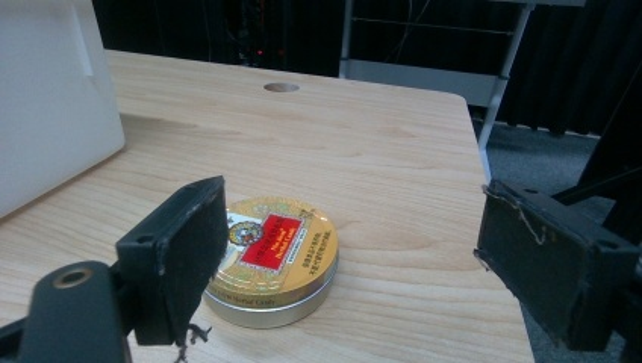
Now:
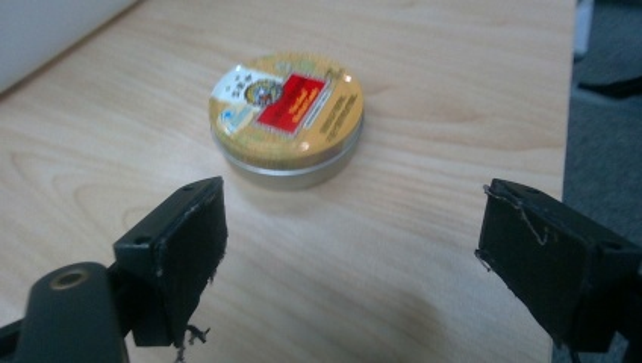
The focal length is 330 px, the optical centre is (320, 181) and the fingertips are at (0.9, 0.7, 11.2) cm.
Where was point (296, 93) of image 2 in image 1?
[275, 232]
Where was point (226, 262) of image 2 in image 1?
out of view
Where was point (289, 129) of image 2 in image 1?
[273, 265]
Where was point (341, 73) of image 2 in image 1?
[313, 212]
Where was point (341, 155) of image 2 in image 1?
[323, 287]
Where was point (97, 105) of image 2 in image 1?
[62, 253]
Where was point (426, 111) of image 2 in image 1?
[388, 241]
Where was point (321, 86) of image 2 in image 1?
[298, 225]
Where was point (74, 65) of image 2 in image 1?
[40, 215]
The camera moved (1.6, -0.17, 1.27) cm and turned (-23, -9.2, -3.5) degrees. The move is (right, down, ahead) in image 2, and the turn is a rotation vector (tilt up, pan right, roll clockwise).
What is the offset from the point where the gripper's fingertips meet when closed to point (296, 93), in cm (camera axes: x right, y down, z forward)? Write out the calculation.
Match in image 1: (275, 232)
Lens distortion: small
Corrected for the turn = (275, 232) rotated by (23, 9.2, 3.5) degrees = (330, 96)
Disparity in x = 330 - 296 = 34 px
Pixels from centre = 330 - 320 = 10 px
Depth = (focal length * move right - pixels from centre * move ahead) / disparity = (330 * 1.6 - 10 * 1.27) / 34 = (528 - 12.7) / 34 = 515.3 / 34 = 15.2 cm
Right of the camera = (x - centre x) * depth / focal length = (296 - 320) * 15.2 / 330 = -1.1 cm
Down from the camera = (y - centre y) * depth / focal length = (93 - 181) * 15.2 / 330 = -4.1 cm
From the fingertips = (right, down, depth) - fingertips = (-1.1, -4.1, 15.2) - (0.9, 0.7, 11.2) = (-2.0, -4.8, 4.0) cm
Between the fingers? no
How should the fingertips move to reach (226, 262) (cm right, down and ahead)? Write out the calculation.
Match in image 1: out of view, so can't triangulate
Estimated depth ≈ 12.9 cm
Right of the camera = (x - centre x) * depth / focal length = (226 - 320) * 12.9 / 330 = -3.7 cm
Down from the camera = (y - centre y) * depth / focal length = (262 - 181) * 12.9 / 330 = 3.2 cm
From the fingertips = (right, down, depth) - fingertips = (-3.7, 3.2, 12.9) - (0.9, 0.7, 11.2) = (-4.6, 2.5, 1.7) cm
Between the fingers? no
